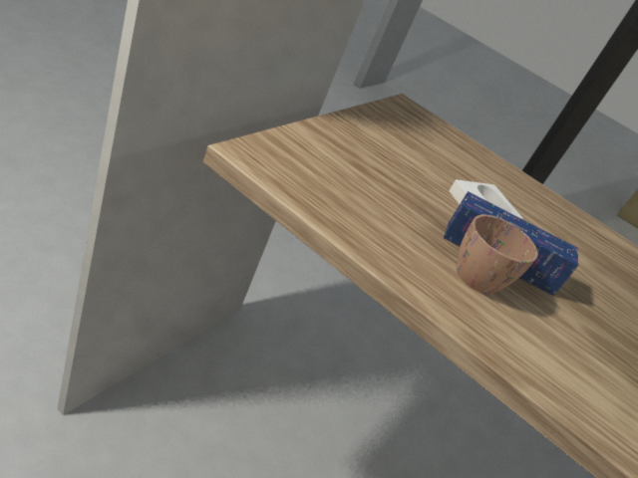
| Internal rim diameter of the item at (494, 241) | 8.2 cm |
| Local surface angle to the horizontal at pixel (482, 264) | 83 degrees |
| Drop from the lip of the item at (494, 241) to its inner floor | 6.7 cm |
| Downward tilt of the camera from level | 35 degrees |
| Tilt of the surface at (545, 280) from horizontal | 90 degrees |
